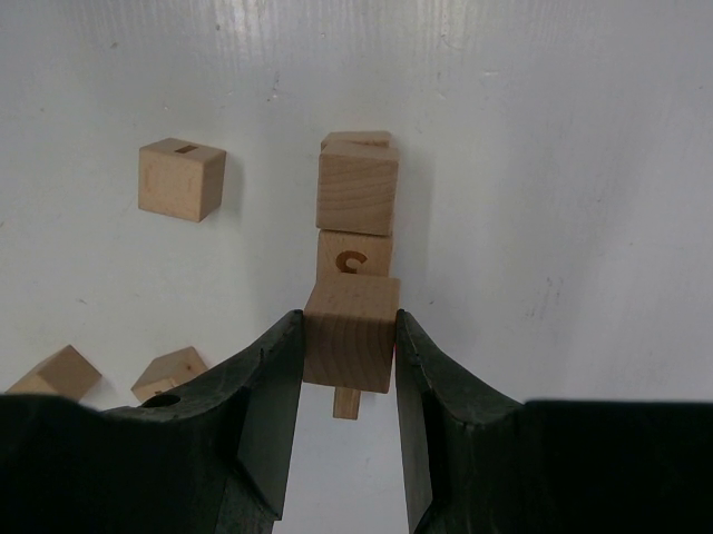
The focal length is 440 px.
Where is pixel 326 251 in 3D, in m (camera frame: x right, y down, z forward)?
(-0.016, -0.005, 0.177)

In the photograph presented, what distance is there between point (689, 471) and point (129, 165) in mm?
252

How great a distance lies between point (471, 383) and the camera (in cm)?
8.6

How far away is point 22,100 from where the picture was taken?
0.21m

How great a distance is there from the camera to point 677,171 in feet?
0.70

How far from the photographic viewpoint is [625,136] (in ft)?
0.69

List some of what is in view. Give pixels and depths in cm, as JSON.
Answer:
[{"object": "plain wood block", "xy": [352, 334], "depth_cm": 14.2}]

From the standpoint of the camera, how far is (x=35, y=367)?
27.5 centimetres

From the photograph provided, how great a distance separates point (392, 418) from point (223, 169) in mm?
188

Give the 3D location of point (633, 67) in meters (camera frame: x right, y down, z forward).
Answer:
(0.121, -0.090, 0.196)

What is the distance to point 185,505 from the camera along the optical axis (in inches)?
2.39

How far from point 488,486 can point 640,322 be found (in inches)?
10.01

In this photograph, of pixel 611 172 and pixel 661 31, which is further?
pixel 611 172

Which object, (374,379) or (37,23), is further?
(37,23)

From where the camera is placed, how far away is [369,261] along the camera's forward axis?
177 mm

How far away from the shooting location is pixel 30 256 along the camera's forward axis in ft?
0.83

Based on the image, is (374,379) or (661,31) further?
(661,31)

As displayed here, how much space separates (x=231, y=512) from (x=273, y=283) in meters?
0.18
